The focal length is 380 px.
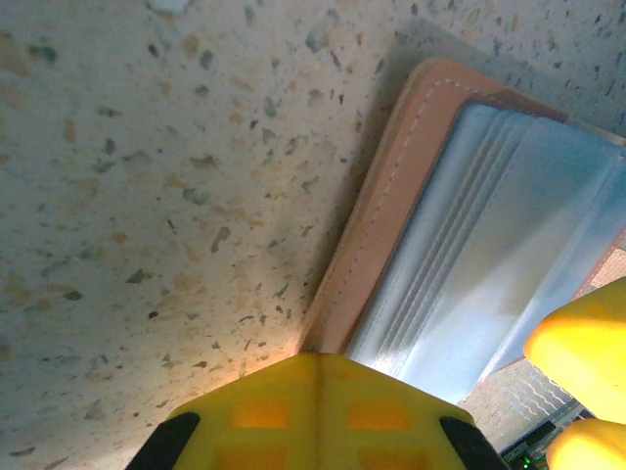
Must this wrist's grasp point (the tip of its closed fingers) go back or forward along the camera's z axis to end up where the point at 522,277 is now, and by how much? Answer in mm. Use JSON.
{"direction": "forward", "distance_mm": 27}

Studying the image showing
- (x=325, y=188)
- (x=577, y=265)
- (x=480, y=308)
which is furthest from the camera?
(x=577, y=265)

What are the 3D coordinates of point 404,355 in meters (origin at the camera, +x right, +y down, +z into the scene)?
(0.025, 0.033, 0.104)

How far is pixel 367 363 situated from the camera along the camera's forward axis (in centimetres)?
9.7

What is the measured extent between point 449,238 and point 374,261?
2.0cm

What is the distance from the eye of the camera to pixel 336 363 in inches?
3.26

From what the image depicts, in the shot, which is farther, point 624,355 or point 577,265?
point 577,265

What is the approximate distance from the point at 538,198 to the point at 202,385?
0.09 m

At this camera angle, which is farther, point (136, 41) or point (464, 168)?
point (464, 168)

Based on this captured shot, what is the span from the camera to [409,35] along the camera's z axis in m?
0.06

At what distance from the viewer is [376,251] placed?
0.08 meters

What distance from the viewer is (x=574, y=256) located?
13.7 centimetres

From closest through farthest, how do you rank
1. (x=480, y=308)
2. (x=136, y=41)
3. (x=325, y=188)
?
1. (x=136, y=41)
2. (x=325, y=188)
3. (x=480, y=308)

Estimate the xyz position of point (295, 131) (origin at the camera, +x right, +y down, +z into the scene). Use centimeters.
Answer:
(-0.3, -1.6, 6.0)

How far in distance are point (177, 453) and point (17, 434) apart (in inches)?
1.16

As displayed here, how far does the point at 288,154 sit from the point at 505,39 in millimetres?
52

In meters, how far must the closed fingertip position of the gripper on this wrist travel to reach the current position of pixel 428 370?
0.04

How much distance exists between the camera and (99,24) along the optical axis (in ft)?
0.13

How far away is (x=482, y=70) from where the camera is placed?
76 mm

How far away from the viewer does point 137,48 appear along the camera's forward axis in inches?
1.71

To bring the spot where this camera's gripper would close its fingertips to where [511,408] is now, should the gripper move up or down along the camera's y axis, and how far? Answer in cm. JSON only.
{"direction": "down", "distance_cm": 9.8}

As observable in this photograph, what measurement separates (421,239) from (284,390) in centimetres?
4.2

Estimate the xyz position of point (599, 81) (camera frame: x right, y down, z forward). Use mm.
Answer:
(79, -42, 104)

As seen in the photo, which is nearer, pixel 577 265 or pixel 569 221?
pixel 569 221

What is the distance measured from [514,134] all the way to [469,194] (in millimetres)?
15

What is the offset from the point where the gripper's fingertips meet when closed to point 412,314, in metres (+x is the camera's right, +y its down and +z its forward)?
(0.024, -0.014, 0.002)

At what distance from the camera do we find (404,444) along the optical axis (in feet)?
0.19
